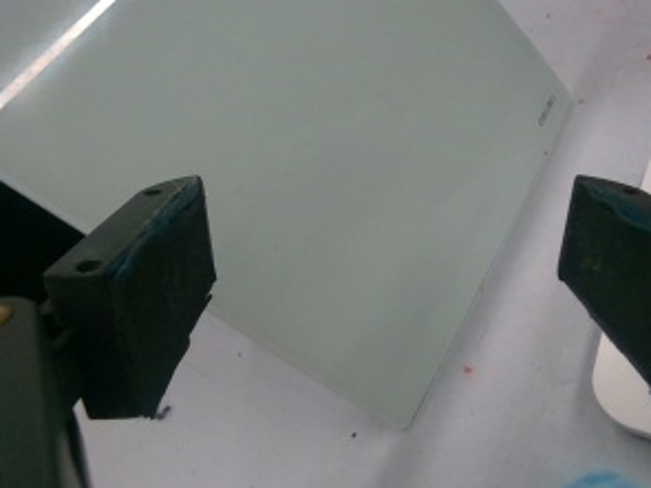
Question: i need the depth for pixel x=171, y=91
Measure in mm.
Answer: 171

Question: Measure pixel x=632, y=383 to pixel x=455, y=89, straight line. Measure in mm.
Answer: 151

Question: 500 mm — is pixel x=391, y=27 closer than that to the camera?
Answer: yes

